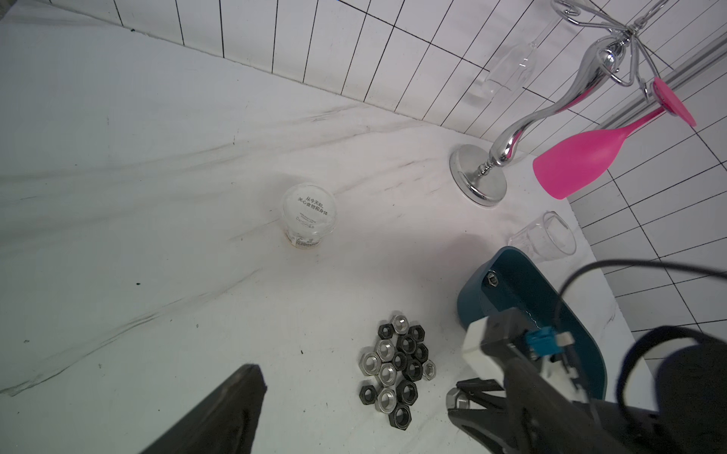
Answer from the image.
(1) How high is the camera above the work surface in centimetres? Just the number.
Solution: 32.7
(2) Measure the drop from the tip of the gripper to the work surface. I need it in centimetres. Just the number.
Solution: 22.9
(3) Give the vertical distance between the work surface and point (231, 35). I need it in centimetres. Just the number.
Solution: 3.2
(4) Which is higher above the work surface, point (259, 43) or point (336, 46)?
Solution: point (336, 46)
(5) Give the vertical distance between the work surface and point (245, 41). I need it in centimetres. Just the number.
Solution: 3.1
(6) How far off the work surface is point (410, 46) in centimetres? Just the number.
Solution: 11.6
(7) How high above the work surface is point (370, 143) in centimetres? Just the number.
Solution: 0.0
